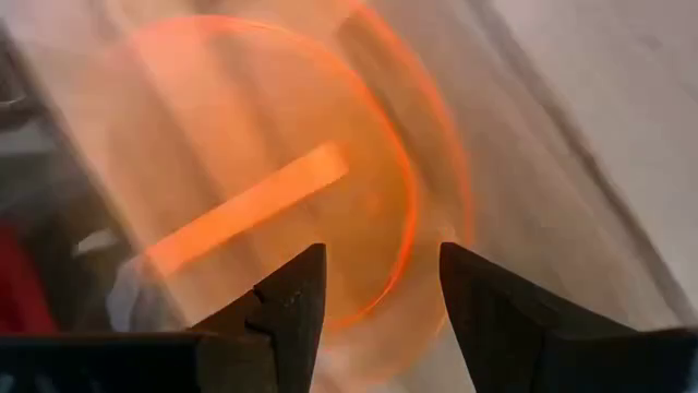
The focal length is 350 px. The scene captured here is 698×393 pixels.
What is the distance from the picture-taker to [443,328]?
12.3 cm

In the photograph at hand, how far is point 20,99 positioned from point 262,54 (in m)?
0.191

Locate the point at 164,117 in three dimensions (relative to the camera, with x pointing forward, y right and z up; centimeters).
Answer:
(16.2, -8.9, 3.7)

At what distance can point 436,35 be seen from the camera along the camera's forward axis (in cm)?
9.7

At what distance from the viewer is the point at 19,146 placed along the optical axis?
0.220 m

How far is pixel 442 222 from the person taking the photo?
113 millimetres

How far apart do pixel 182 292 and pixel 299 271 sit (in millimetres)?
151

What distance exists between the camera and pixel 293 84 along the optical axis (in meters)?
0.124

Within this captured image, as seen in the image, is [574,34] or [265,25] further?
[265,25]

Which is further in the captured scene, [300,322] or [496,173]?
[496,173]

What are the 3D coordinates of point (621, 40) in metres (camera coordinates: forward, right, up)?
(0.079, 0.060, 0.035)

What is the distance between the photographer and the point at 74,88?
7.54 inches

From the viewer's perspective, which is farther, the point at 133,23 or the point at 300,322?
the point at 133,23

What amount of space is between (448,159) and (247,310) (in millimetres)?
71

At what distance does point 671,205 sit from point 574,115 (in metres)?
0.031

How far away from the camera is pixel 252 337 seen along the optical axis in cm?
5.2

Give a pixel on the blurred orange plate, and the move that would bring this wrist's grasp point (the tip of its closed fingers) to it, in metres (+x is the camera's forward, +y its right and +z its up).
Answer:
(273,187), offset (0.034, -0.044, 0.023)

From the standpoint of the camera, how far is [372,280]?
0.133 meters
